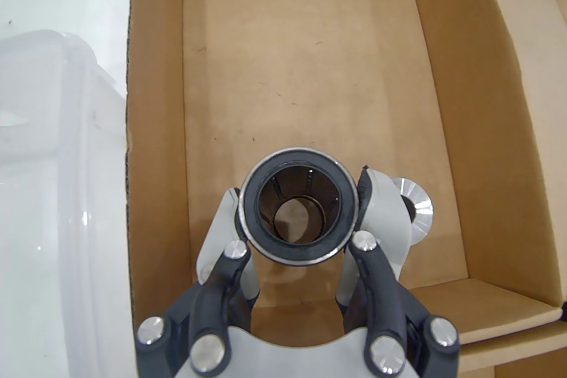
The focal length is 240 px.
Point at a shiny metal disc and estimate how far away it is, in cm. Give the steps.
Position in the image: (417, 202)
Opposite edges: (409, 180), (425, 237)
Size in pixels = √((425 - 409)² + (237 - 180)²) = 59 px
Real size ≈ 3.3 cm
Distance = focal length × real size / size in pixels = 240 × 3.3 / 59 = 13.4 cm
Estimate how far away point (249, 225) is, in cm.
10.3
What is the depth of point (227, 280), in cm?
7.9
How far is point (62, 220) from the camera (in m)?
0.167
